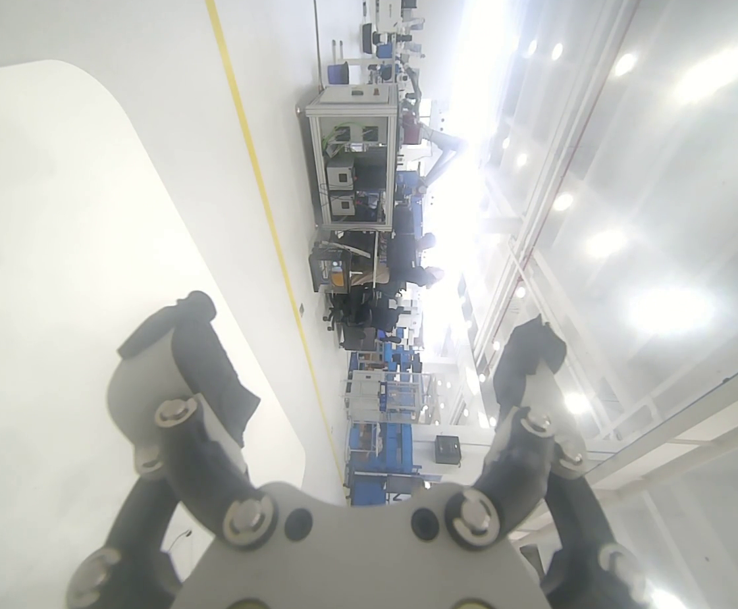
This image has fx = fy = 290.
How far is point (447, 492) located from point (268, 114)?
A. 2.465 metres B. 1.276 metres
A. 2.465 metres
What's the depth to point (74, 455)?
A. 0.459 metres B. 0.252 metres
B. 0.252 metres
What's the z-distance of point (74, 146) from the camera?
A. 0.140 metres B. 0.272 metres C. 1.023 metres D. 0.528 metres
B. 0.272 metres
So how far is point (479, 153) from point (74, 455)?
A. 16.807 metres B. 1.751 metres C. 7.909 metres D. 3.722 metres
C. 7.909 metres
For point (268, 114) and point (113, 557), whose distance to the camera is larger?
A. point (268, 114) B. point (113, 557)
A. point (268, 114)
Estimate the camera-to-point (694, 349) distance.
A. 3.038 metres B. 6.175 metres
A. 3.038 metres
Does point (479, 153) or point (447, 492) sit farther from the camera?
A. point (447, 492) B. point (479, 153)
B. point (479, 153)
